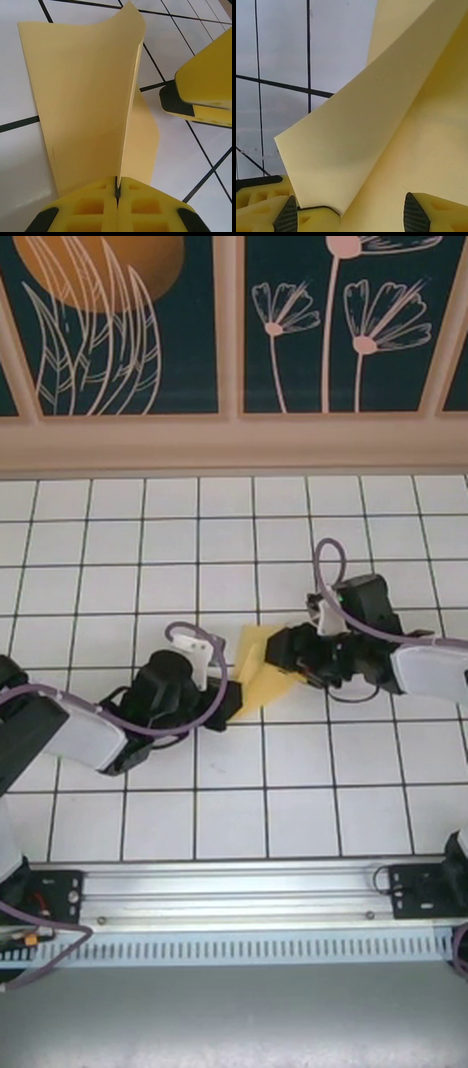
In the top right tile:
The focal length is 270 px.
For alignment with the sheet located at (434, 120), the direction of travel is right.
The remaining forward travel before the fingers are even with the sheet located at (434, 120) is 0.04 metres.
